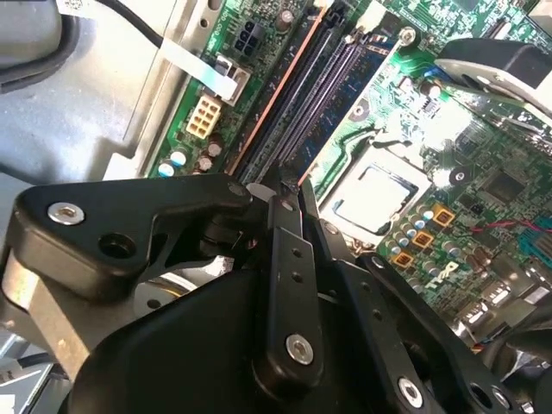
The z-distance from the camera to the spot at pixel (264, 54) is 6.2 in.
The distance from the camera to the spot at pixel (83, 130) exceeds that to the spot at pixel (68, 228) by 4.9 in.
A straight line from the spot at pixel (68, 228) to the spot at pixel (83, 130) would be 5.9 in long.
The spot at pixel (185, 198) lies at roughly 3.7 in from the camera.
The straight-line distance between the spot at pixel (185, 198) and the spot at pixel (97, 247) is 1.2 in.
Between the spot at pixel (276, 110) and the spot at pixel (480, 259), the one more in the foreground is the spot at pixel (276, 110).
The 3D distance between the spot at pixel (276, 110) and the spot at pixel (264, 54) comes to 1.0 in.
